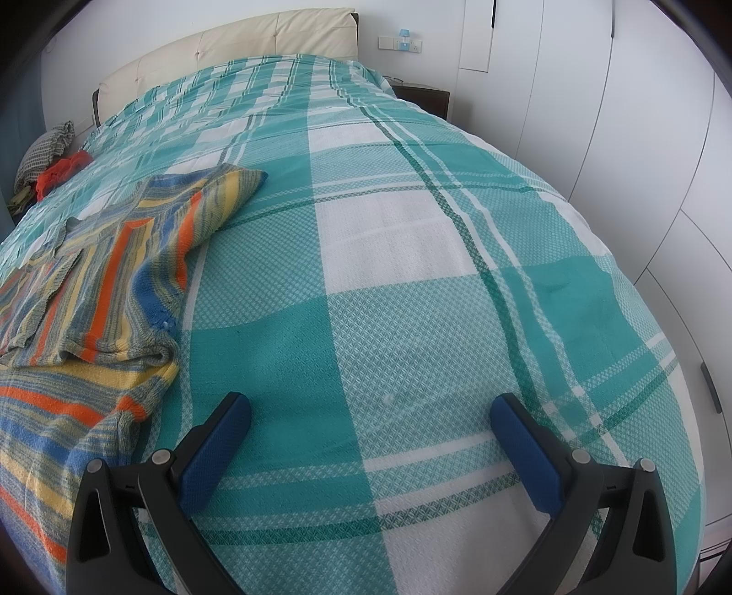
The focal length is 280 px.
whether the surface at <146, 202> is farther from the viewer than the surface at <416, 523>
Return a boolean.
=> true
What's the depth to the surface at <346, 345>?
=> around 10.9 cm
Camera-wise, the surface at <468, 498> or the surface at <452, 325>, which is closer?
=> the surface at <468, 498>
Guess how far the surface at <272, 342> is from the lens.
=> around 11.1 cm
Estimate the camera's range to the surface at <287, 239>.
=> around 14.9 cm
